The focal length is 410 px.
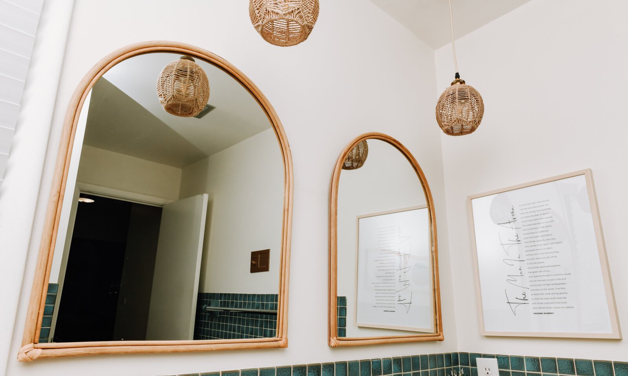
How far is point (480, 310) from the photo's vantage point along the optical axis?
1919 millimetres

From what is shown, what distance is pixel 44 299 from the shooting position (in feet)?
3.03

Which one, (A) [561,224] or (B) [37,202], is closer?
(B) [37,202]

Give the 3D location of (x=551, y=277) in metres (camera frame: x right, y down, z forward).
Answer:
(1.00, 0.37, 1.71)

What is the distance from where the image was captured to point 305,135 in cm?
158

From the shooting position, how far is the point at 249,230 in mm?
1347

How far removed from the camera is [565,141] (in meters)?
1.80

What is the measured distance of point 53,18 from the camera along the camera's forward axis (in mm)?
1055

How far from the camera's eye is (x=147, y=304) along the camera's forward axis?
43.1 inches

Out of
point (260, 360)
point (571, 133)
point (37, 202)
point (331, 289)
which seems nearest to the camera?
point (37, 202)

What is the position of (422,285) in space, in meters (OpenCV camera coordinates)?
(0.50, 0.44, 1.86)

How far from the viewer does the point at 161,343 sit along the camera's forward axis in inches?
42.3

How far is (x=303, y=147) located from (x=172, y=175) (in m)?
0.53

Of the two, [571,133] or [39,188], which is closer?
[39,188]

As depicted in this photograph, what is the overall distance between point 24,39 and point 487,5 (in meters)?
2.03

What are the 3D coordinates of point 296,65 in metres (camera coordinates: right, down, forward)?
(-0.07, -0.49, 1.63)

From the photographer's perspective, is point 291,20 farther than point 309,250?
No

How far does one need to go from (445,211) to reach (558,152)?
0.60m

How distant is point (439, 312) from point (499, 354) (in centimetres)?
31

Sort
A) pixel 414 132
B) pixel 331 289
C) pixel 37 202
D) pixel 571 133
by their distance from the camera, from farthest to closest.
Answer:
pixel 414 132 > pixel 571 133 > pixel 331 289 > pixel 37 202

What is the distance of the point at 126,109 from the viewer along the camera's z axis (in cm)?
114

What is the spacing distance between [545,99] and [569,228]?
62 centimetres

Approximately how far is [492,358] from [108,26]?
1.96 m
